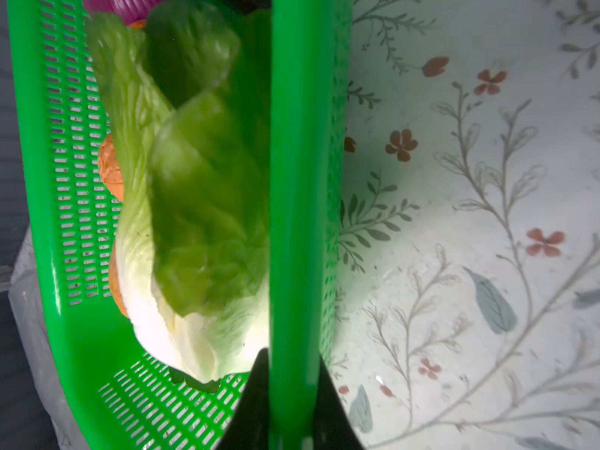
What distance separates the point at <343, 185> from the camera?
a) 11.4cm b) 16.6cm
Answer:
b) 16.6cm
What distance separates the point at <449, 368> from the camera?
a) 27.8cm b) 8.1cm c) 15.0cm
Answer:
c) 15.0cm
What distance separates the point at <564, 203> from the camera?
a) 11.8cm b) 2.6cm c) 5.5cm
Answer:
a) 11.8cm
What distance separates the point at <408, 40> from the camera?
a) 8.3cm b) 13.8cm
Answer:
b) 13.8cm
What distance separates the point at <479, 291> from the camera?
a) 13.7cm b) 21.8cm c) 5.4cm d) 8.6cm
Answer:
a) 13.7cm
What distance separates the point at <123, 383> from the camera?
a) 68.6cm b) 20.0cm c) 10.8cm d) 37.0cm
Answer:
b) 20.0cm
